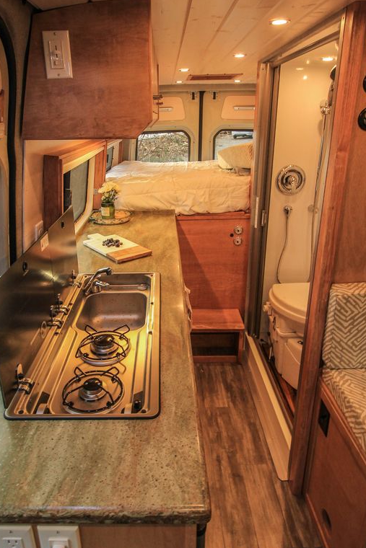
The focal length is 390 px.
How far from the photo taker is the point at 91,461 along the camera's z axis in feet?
3.44

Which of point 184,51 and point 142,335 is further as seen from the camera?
point 184,51

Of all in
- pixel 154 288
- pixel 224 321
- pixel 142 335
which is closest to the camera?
pixel 142 335

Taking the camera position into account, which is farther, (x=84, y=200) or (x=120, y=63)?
(x=84, y=200)

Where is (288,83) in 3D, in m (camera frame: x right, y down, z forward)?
(0.75, -1.37, 2.72)

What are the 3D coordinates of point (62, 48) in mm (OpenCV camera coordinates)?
(-419, -784, 1275)

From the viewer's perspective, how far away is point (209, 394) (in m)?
2.93

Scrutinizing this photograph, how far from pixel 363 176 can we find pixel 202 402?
1.92m

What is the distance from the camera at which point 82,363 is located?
1530 millimetres

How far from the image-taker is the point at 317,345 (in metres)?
1.84

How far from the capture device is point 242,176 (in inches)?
132

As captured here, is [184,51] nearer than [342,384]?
No

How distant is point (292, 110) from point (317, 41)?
977 mm

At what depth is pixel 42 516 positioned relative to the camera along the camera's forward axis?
921 millimetres

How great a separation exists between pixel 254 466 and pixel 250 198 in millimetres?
1960

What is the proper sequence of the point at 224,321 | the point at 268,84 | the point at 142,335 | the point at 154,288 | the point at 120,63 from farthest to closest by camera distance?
the point at 224,321 > the point at 268,84 > the point at 154,288 > the point at 142,335 > the point at 120,63

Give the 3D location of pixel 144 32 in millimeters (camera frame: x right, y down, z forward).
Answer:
(-132, -817, 1251)

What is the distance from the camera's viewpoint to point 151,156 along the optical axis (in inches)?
210

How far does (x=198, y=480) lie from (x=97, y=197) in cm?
287

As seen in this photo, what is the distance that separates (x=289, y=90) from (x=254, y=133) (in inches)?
14.7

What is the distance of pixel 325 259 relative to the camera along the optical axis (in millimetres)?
1703

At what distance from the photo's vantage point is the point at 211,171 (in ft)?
11.4

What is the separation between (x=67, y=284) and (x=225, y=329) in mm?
1610
